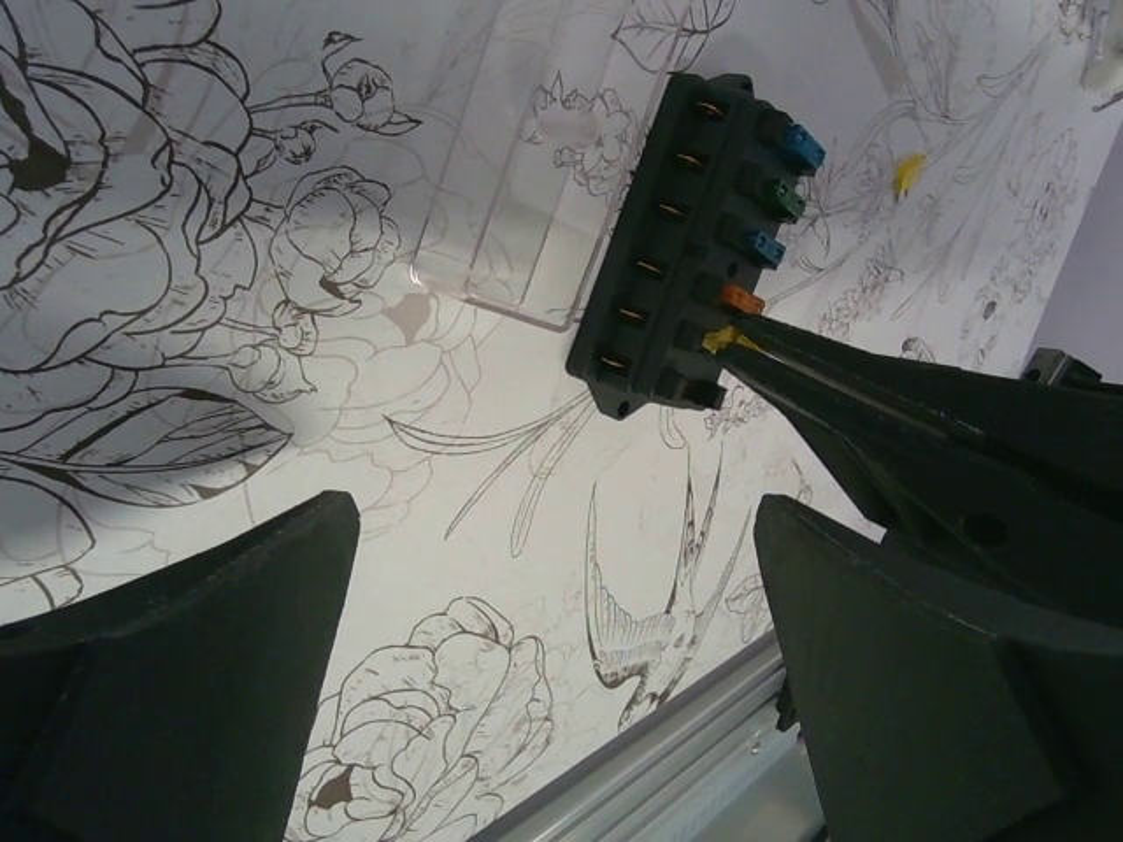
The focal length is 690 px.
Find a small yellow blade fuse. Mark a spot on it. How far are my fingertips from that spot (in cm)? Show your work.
Where the fingertips would meet: pixel (533, 506), depth ≈ 15.0 cm
Small yellow blade fuse: pixel (909, 167), depth ≈ 32.4 cm
Forward = object depth − fingertip depth = 32.4 − 15.0 = 17.4 cm
Right of the fingertips ≈ 17.2 cm
Down from the fingertips ≈ -14.0 cm
Straight-line distance = √(forward² + right² + down²) = √(17.4² + 17.2² + (-14.0)²) = 28.2 cm
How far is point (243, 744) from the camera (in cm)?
9.7
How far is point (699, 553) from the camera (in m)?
0.33
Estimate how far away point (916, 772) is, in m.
0.08
